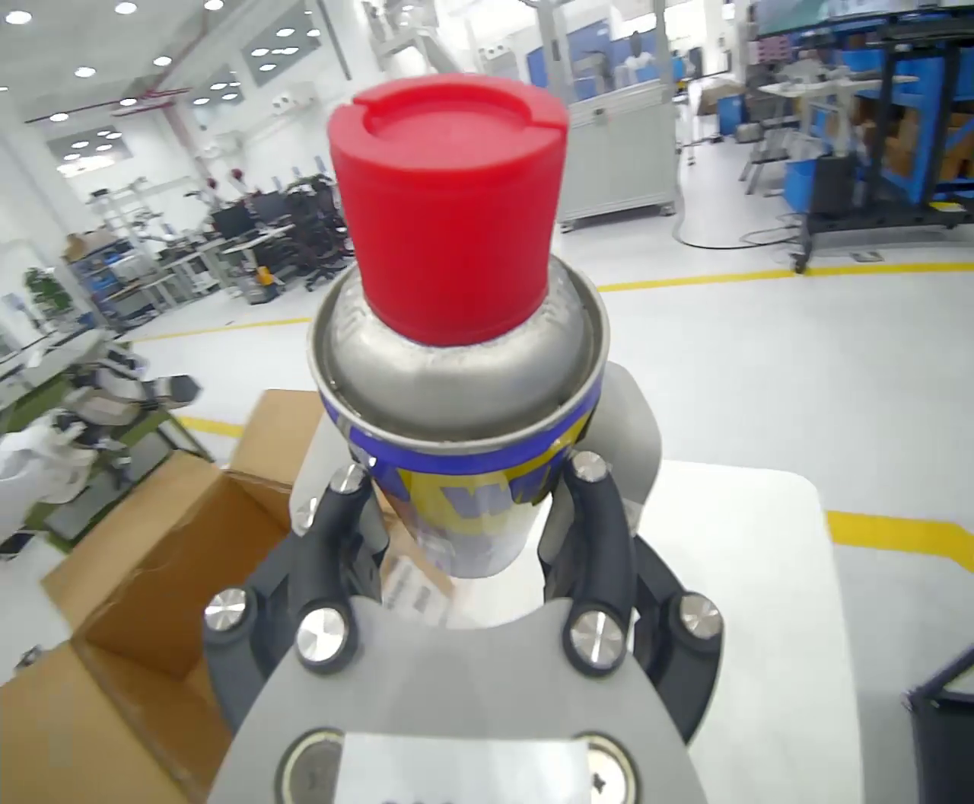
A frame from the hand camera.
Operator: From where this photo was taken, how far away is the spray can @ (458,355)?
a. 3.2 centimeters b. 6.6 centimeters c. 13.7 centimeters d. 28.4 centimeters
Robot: b
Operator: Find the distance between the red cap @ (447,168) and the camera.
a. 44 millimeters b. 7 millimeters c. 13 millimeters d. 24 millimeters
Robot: a
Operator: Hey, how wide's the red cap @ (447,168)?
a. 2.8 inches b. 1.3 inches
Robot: b
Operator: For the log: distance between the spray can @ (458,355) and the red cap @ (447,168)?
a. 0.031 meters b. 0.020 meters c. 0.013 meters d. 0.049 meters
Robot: a
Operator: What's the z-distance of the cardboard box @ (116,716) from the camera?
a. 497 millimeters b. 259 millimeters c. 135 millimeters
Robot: b
